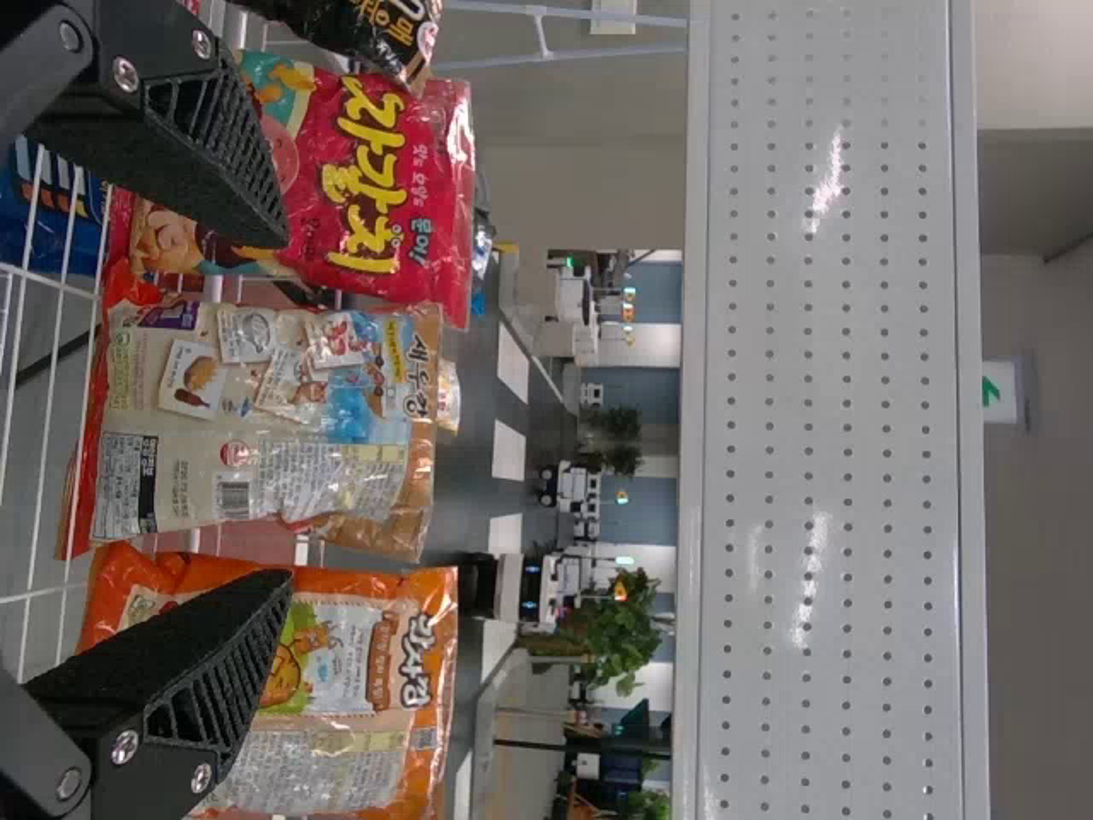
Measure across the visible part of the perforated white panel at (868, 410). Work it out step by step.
Actual size ≈ 19.1 cm
Edge pixels: (682, 410), (981, 410)
Apparent size = 981 − 682 = 299 px
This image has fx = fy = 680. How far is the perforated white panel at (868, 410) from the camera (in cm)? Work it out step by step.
Distance from the camera = focal length × actual size / apparent size = 680 × 19.1 / 299 = 43.4 cm
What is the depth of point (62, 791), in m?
0.09
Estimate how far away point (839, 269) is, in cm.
44.7
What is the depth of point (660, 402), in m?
8.96
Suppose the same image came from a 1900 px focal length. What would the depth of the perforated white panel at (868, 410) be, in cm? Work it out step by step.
Distance from the camera = focal length × actual size / apparent size = 1900 × 19.1 / 299 = 121.4 cm
